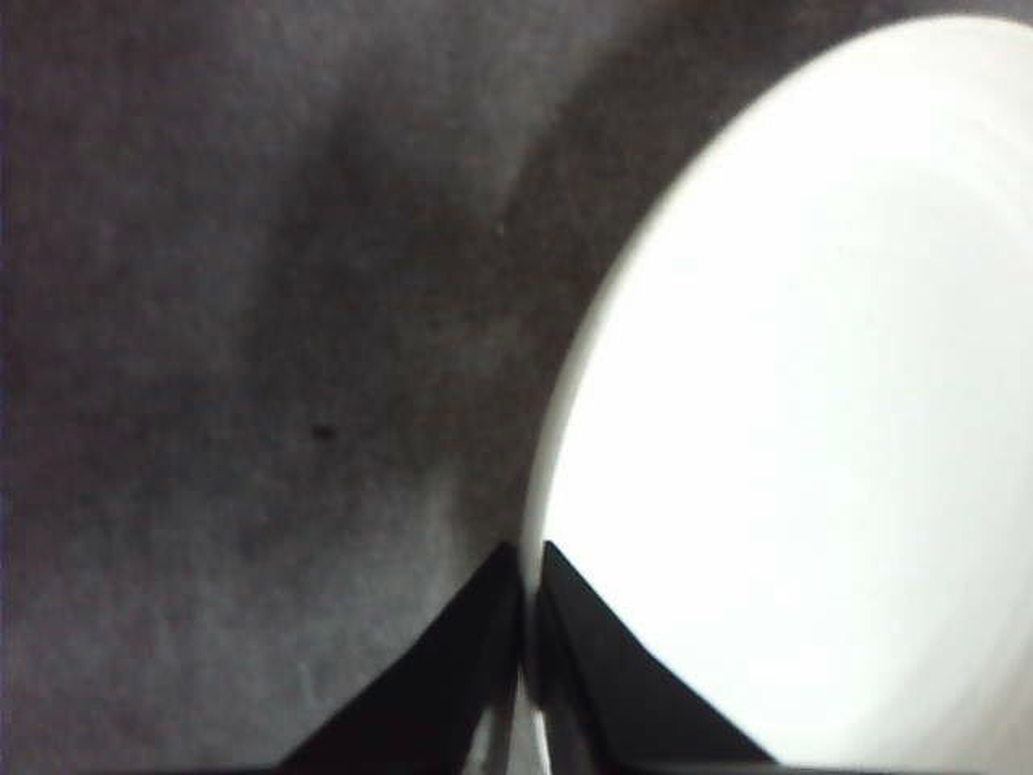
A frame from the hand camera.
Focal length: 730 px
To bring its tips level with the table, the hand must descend 1.0 inches.
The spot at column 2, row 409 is 0.0 inches above the table.
